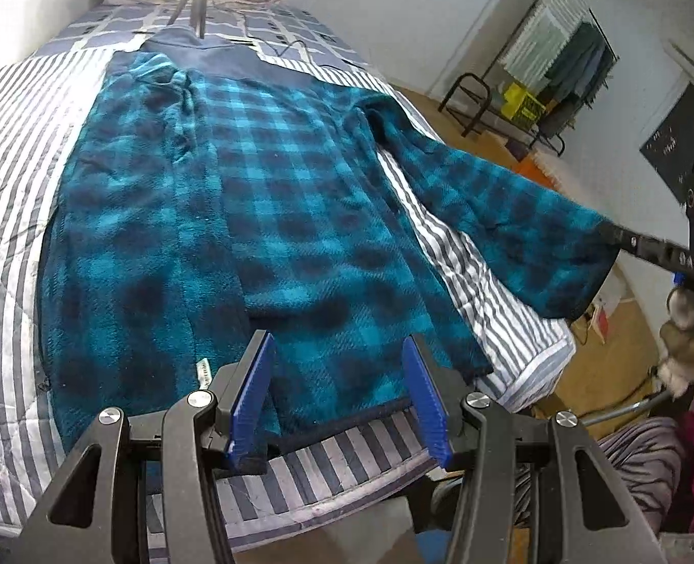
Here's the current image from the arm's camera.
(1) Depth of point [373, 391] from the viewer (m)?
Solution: 0.234 m.
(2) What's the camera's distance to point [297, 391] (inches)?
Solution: 8.3 in.
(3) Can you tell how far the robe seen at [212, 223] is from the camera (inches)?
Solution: 9.5 in.
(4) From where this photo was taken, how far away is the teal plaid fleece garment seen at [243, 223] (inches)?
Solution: 10.8 in.
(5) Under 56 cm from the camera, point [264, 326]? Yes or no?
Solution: Yes.
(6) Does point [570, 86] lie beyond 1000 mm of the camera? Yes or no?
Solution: Yes.
